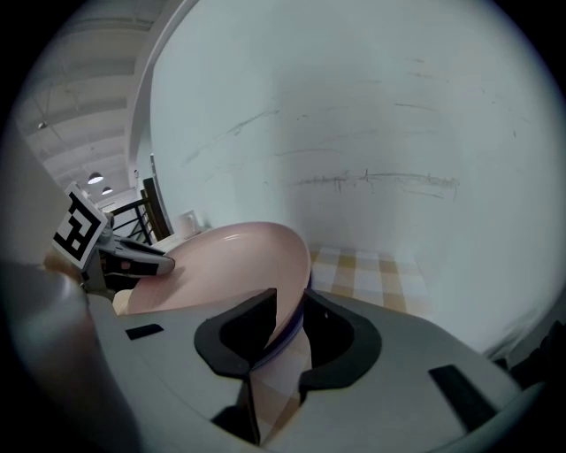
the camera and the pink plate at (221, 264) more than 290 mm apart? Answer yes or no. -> no
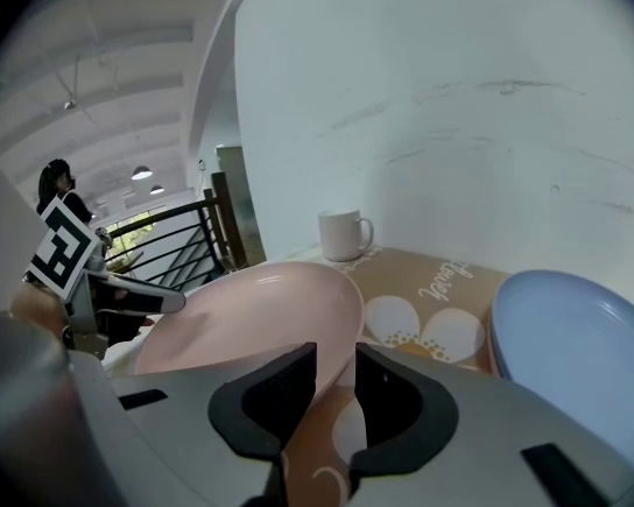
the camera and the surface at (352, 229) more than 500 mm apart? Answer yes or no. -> no
